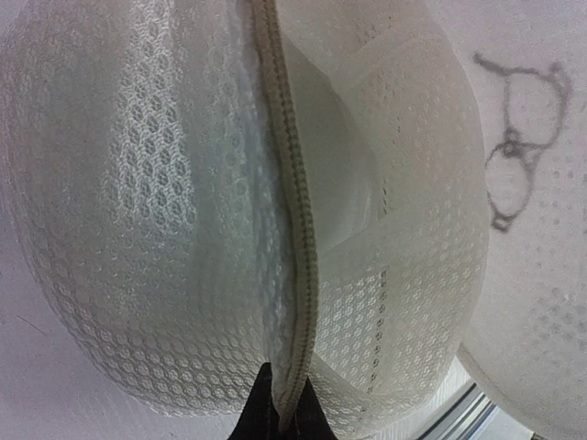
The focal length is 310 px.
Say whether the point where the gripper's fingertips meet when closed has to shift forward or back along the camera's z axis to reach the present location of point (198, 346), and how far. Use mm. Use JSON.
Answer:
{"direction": "forward", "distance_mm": 19}

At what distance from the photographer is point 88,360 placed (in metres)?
0.099

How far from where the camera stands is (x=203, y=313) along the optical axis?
11.6cm

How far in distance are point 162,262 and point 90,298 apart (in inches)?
1.29

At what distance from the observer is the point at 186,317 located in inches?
4.47

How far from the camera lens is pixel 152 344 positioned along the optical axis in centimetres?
10.6

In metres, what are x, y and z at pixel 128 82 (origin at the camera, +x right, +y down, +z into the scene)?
(-0.059, -0.050, 0.101)

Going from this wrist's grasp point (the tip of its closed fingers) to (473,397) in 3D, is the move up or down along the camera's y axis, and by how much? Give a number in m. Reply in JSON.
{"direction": "down", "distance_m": 0.137}

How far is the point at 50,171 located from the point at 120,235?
3.7 centimetres

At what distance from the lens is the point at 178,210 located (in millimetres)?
111

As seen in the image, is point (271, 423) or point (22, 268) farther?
point (22, 268)

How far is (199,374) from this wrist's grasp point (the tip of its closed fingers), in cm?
3.9

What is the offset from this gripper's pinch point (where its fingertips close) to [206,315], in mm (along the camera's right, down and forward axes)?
(-30, -13, 23)

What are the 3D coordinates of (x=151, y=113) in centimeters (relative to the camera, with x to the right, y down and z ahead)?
(-4.8, -3.7, 10.2)

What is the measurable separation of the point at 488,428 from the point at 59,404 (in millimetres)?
431

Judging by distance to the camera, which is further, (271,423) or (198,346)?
(198,346)

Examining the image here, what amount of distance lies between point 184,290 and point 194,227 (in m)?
0.025

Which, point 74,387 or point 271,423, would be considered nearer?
point 271,423

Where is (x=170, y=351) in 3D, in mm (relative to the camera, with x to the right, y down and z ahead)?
(-45, 53, 108)

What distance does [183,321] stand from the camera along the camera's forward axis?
113 millimetres

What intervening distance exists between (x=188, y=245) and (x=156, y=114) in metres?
0.050

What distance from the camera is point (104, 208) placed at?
103 mm

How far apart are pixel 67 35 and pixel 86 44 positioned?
11 mm

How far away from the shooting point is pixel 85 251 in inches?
3.94

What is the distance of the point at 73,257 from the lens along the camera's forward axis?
9.8cm
